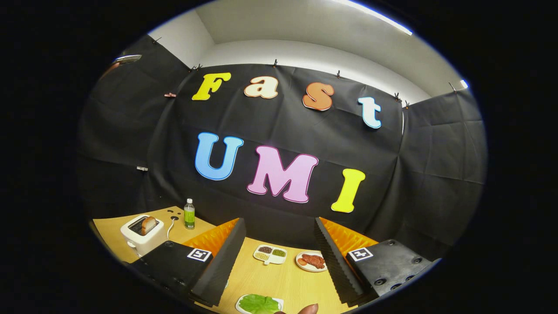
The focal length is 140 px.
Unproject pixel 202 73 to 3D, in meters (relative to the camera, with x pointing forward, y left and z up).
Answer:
(0.875, 0.713, 0.905)

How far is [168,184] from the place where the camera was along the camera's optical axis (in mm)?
815

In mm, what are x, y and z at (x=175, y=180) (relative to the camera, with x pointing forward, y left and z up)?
(810, 776, -150)

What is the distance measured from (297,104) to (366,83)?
635 mm

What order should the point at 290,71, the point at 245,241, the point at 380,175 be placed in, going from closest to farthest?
the point at 245,241 → the point at 380,175 → the point at 290,71

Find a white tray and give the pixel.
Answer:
(241, 305)

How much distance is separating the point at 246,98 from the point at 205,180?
2.133 ft

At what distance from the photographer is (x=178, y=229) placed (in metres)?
0.533

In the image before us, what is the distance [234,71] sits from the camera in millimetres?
851

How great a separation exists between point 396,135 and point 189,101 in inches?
61.21

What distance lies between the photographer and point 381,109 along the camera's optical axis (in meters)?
0.754

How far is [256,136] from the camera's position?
793 mm

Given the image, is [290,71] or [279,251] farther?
[290,71]

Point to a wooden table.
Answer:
(279, 278)

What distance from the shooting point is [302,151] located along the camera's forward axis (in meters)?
0.771

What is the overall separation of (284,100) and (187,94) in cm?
83.4

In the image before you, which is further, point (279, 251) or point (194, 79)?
point (194, 79)

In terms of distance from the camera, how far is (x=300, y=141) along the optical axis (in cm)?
77.5

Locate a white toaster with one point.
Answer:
[141, 239]

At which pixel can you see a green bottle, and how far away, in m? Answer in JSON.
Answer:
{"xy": [189, 214], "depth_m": 0.595}

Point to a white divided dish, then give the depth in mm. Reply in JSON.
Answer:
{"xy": [270, 254], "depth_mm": 551}

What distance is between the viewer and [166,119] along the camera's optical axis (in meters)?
0.836
